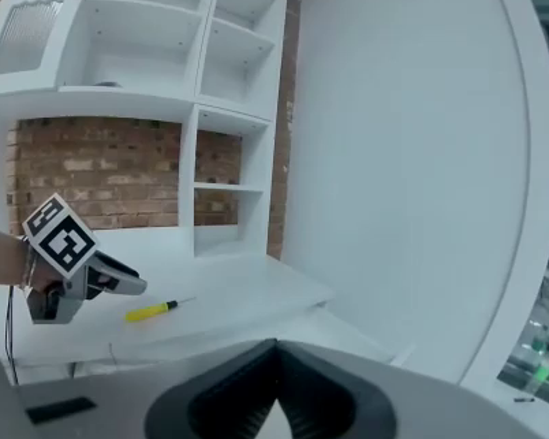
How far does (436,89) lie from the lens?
1.616ft

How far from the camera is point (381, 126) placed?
2.191 feet

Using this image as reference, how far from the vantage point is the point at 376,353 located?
1.145 ft

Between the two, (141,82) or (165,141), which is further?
(165,141)

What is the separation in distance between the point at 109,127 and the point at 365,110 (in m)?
0.974

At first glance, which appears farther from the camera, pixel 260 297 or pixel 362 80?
pixel 362 80

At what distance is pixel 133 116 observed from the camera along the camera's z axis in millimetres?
639

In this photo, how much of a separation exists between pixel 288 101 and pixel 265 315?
3.580ft

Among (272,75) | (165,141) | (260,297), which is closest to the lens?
(260,297)

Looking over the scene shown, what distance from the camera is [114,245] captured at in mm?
678

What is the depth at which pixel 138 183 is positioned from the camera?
0.751 meters

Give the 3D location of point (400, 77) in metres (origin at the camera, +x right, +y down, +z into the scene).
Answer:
(0.430, -0.510, 0.585)

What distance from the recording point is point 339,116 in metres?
0.826

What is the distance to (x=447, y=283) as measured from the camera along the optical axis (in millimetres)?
481

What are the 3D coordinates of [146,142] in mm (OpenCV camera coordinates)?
(-506, -312, 742)

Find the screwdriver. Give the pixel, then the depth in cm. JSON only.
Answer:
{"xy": [153, 309], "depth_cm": 34.5}

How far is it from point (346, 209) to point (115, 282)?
77.8cm

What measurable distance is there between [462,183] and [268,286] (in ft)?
2.026
